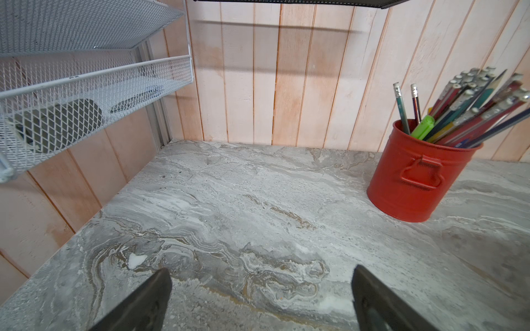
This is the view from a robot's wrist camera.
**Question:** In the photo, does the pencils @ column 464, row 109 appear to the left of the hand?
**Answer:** No.

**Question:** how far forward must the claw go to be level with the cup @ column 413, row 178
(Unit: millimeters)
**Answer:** Counting only the direction the gripper points, the cup @ column 413, row 178 is ahead of the jaw tips by 149 millimeters.

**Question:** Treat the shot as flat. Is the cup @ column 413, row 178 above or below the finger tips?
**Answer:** The cup @ column 413, row 178 appears above the finger tips in the shot.

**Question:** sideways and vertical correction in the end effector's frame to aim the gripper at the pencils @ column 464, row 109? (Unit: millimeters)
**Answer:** Aligning the claw with the pencils @ column 464, row 109 in gripper coordinates takes 206 millimeters right and 54 millimeters up.

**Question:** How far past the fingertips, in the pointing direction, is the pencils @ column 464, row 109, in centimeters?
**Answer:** The gripper's remaining advance to be level with the pencils @ column 464, row 109 is 13.0 centimeters.

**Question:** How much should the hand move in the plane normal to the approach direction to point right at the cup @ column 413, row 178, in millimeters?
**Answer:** The in-plane displacement from the gripper axis to the cup @ column 413, row 178 amounts to 200 millimeters right and 30 millimeters down.

